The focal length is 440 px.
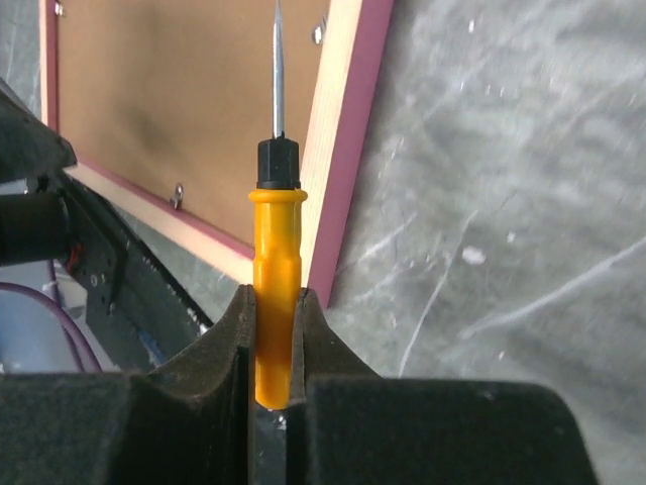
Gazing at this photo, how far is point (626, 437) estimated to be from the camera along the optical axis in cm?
14.4

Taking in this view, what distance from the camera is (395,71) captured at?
0.581 feet

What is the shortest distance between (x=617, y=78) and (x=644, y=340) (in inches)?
3.11

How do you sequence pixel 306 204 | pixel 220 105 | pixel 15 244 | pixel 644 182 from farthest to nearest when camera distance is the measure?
pixel 15 244 → pixel 220 105 → pixel 306 204 → pixel 644 182

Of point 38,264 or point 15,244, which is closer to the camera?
point 15,244

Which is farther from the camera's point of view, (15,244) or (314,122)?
(15,244)

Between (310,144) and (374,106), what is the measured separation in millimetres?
32

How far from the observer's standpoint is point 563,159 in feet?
0.473

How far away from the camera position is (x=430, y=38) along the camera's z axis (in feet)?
0.545

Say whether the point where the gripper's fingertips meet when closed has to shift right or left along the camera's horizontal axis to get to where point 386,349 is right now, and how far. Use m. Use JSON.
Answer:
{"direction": "right", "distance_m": 0.042}

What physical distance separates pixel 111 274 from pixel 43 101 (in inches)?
6.82

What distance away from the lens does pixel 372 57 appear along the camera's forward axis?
175 mm

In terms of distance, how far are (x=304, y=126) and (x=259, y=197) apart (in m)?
0.073

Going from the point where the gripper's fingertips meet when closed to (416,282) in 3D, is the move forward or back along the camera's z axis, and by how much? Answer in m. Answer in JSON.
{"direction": "forward", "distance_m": 0.036}

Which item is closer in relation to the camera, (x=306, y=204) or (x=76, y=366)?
(x=306, y=204)

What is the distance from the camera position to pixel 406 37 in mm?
172

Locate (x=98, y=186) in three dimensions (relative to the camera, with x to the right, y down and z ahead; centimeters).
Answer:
(-17.1, -4.3, 32.2)

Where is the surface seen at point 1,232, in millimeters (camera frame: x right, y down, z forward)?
(-257, -8, 333)

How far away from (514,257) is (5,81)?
0.589 meters

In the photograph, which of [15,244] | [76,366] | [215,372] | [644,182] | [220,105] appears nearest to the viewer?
[215,372]

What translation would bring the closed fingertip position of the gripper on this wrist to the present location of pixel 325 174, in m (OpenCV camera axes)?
(0.015, -0.046, 0.032)

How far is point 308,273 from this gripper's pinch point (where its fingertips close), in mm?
46

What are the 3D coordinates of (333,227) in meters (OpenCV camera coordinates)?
(0.004, -0.007, 0.196)

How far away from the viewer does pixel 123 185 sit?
304 millimetres

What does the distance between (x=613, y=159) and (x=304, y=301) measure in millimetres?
103

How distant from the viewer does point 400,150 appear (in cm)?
18.1

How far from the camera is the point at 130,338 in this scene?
35.2cm
